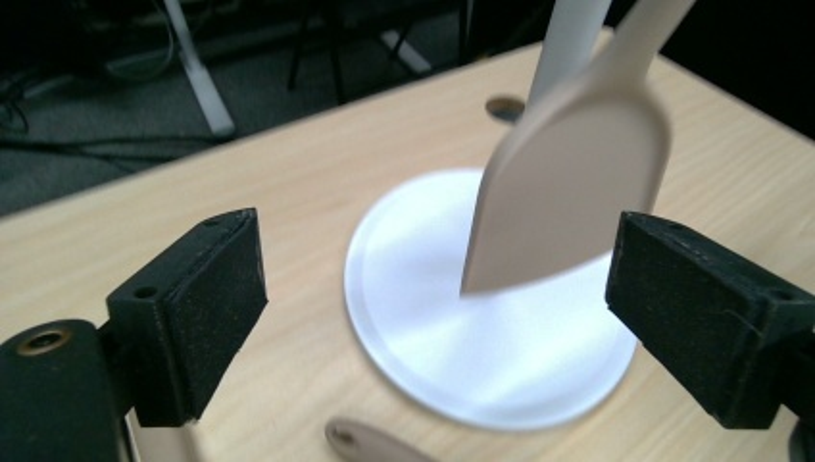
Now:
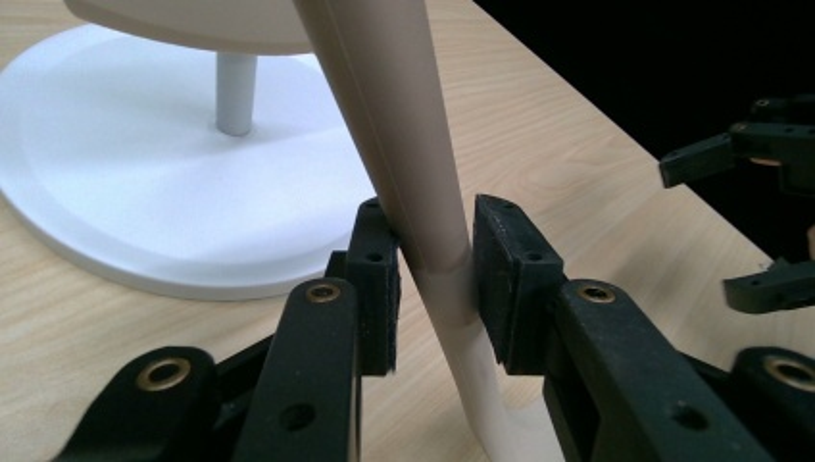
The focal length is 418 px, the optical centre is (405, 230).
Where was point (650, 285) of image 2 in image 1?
out of view
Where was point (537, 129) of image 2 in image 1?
[755, 202]
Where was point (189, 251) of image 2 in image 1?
[494, 396]
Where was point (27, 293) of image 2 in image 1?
[404, 433]
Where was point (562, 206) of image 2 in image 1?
hidden
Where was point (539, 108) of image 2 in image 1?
[753, 174]
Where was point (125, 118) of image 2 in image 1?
[422, 283]
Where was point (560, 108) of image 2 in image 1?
[779, 167]
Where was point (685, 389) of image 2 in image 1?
on the gripper
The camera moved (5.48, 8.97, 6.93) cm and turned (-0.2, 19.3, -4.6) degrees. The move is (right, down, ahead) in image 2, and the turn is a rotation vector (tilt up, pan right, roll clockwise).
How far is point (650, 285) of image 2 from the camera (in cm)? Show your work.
In image 1: out of view, so can't triangulate
Depth ≈ 31.2 cm
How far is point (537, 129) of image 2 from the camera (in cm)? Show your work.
In image 1: (755, 202)
Lens distortion: small
With the camera's turn undone = (755, 202) rotated by (0.2, -19.3, 4.6) degrees = (563, 224)
Disparity in y = 224 - 129 = 95 px
Pixels from centre = 224 - 230 = -6 px
Depth = (focal length · move down - pixels from centre · move ahead) / disparity = (418 · 8.97 - (-6) · 6.93) / 95 = (3749.46 - (-41.58)) / 95 = 3791.04 / 95 = 39.9 cm
